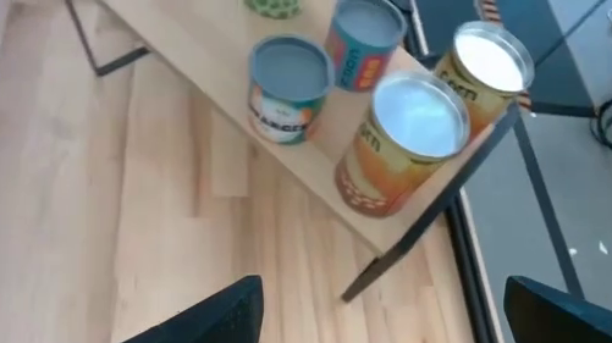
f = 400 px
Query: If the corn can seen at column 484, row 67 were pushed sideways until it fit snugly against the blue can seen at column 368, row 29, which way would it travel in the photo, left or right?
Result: left
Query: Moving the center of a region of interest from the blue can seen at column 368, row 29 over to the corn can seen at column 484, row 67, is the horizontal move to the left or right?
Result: right
